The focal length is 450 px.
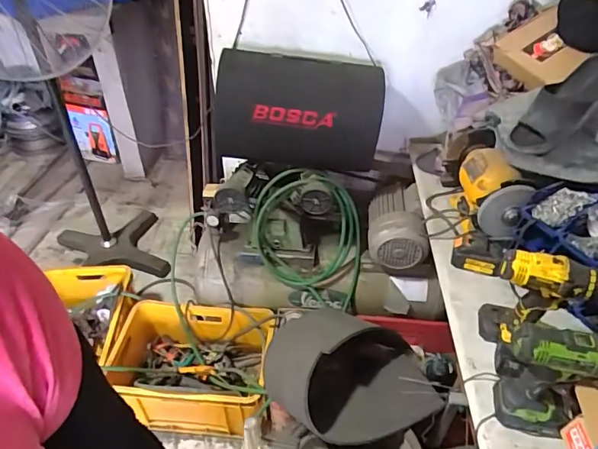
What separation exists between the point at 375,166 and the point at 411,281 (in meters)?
0.437

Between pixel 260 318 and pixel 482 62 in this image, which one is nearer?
pixel 482 62

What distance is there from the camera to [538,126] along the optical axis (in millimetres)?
1064

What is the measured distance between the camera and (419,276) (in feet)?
5.115

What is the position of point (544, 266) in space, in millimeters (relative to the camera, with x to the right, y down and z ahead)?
(399, 68, 730)

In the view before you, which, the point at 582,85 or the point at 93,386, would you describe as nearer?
the point at 93,386

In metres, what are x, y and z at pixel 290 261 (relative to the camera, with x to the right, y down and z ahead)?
(-0.032, 0.133, 1.610)

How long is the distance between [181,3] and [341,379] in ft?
4.688

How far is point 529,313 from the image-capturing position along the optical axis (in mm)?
793

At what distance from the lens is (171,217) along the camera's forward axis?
253.5 centimetres

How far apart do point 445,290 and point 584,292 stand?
40.4 cm

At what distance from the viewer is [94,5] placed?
1.415m

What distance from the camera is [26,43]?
1634 mm

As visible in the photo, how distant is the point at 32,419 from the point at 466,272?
1.032 m

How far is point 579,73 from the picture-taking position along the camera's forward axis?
3.399 ft

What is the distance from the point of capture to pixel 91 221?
8.558ft

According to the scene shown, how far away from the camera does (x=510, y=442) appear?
799mm

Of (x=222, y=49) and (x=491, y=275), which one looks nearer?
(x=491, y=275)

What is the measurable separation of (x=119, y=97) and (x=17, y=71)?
0.486 metres

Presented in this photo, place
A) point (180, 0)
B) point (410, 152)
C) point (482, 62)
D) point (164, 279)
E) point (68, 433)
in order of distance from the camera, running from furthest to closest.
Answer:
point (164, 279) > point (410, 152) > point (180, 0) > point (482, 62) > point (68, 433)

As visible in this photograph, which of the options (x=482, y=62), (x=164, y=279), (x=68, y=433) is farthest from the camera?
(x=164, y=279)

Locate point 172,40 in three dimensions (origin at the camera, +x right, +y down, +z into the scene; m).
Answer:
(-0.722, -1.042, 2.547)

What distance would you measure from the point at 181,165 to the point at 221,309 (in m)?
1.425
